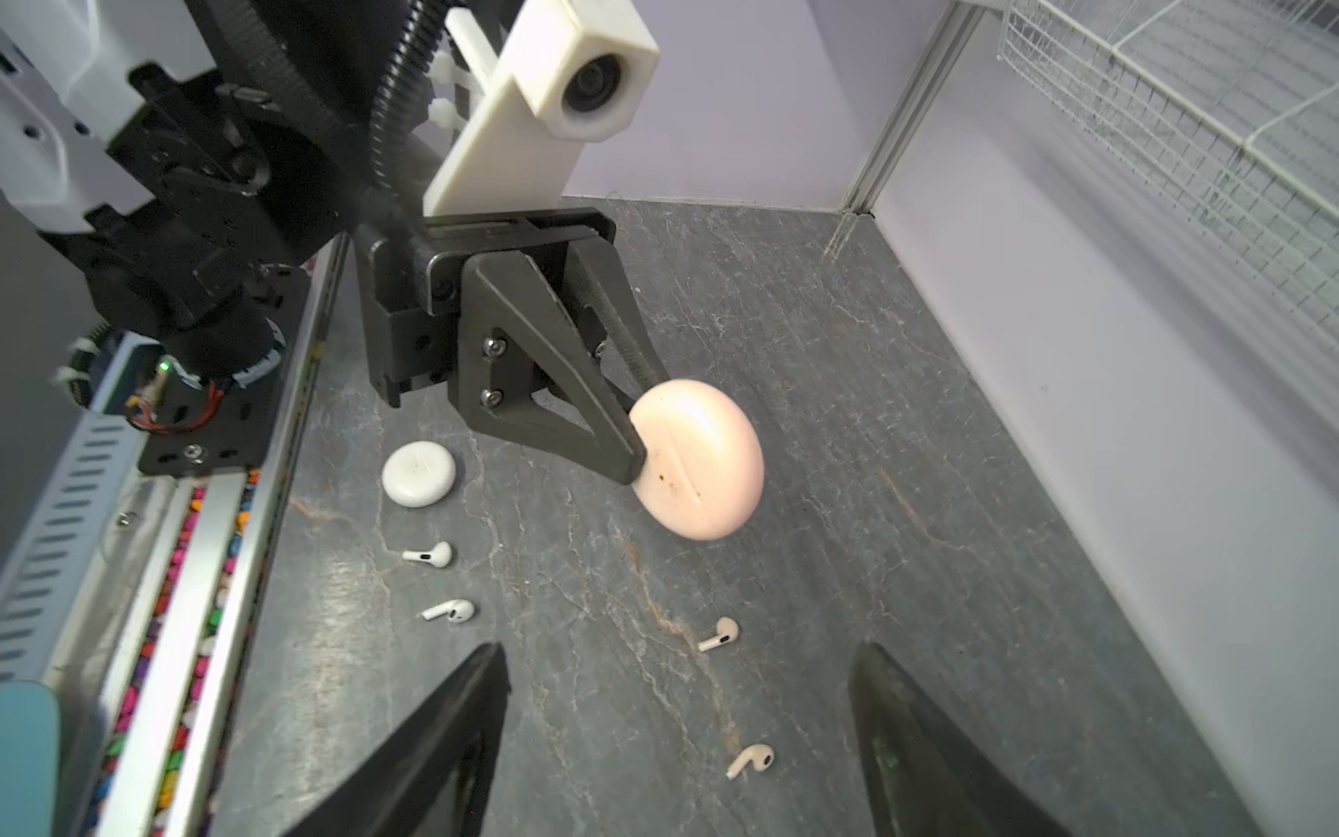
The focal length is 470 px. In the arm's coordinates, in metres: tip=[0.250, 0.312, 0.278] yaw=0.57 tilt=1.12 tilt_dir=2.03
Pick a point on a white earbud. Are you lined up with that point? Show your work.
White earbud: at (727, 629)
Where the gripper would land if lowered straight down: (583, 749)
Offset right in the picture: about 0.098 m
Offset up in the picture: about 0.071 m
Picture right, in the arm's axes = (cos(yaw), sin(yaw)) = (cos(0.57), sin(0.57)) = (0.842, 0.540)
Picture up, in the arm's axes = (-sin(yaw), cos(yaw)) = (-0.540, 0.842)
Move = offset right * picture right + offset up * picture up = 0.098 * (0.842, 0.540) + 0.071 * (-0.540, 0.842) = (0.044, 0.113) m
New position = tip + move = (0.250, 0.312) + (0.044, 0.113) = (0.294, 0.425) m
Length of the move = sqrt(0.044^2 + 0.113^2) = 0.121 m
Lined up (within 0.02 m)? 0.121 >= 0.02, so no
